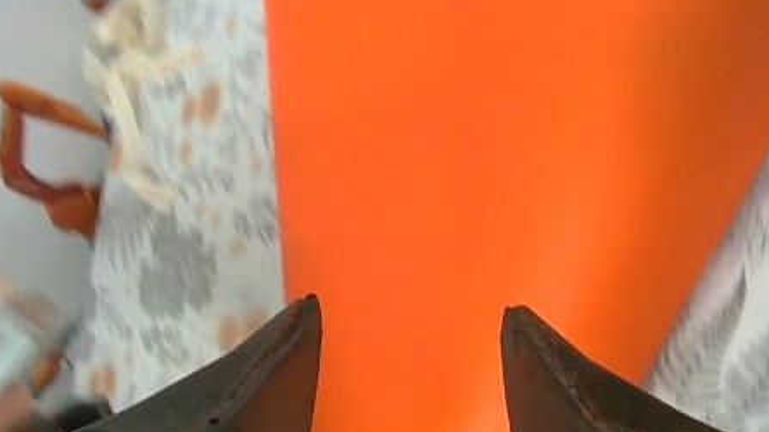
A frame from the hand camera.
Q: The paper located at <552, 165>: how far in front of the fingers, along the direction the hand points? Give it in cm.
A: The paper located at <552, 165> is 9.6 centimeters ahead.
Q: State the lateral offset of the paper located at <552, 165> with respect to the gripper tips. Give it in cm.
A: 5.0 centimeters to the right to line up with the paper located at <552, 165>.
